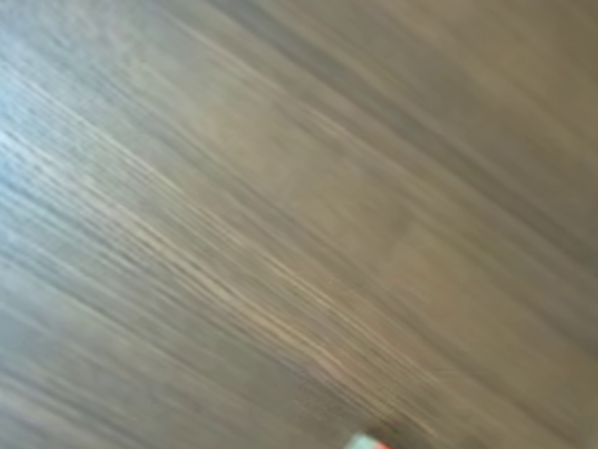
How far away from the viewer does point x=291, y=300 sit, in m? I'd say 0.366 m.
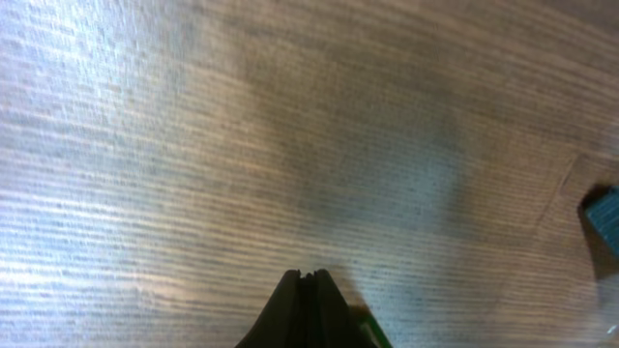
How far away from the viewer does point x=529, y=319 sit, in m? I'd say 0.168 m.
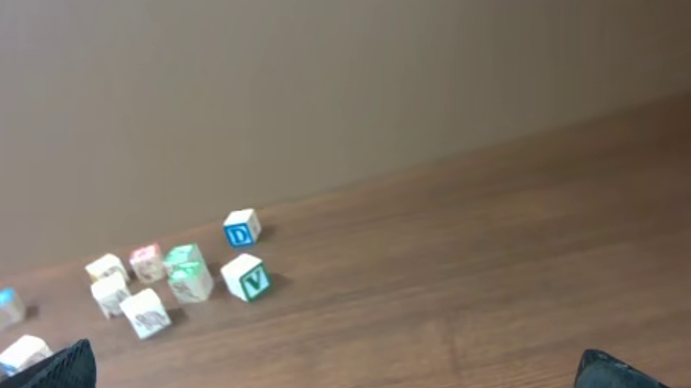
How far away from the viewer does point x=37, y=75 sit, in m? I'd say 0.544 m.
